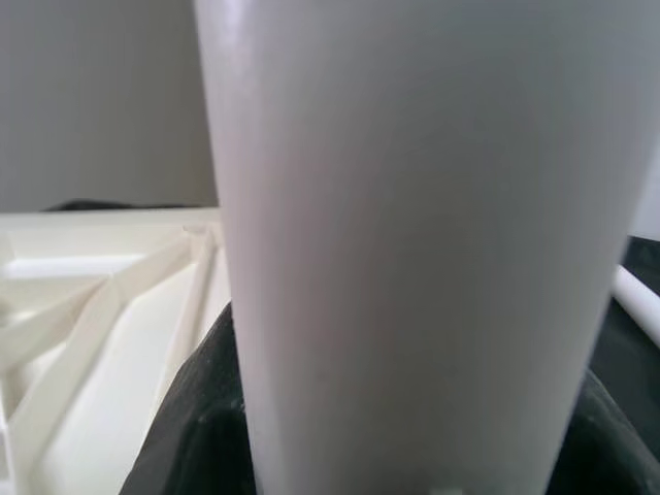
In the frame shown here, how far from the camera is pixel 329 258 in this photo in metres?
0.050

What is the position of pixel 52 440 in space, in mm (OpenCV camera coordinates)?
(-152, 108, 226)

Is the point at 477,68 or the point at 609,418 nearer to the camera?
the point at 477,68

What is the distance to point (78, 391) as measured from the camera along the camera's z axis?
262 mm

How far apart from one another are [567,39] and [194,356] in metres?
0.066

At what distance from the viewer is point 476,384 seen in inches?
2.14

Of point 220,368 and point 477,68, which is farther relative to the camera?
point 220,368

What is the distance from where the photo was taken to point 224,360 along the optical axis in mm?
66

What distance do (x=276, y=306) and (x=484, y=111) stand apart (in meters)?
0.034

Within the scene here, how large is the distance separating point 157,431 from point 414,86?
0.185 ft

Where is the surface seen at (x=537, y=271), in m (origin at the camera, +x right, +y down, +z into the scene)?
(0.025, 0.003, 0.050)

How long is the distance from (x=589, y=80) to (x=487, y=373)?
1.42 inches

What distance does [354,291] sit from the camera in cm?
5.1

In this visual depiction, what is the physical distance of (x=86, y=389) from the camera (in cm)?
26.4

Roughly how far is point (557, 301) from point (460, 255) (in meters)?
0.016

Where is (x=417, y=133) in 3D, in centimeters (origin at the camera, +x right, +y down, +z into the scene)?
(0.9, -1.2, 4.4)

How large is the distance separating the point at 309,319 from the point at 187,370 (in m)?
0.026

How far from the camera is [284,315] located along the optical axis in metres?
0.055

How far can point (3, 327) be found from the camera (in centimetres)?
33.6

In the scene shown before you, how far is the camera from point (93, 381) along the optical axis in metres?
0.272
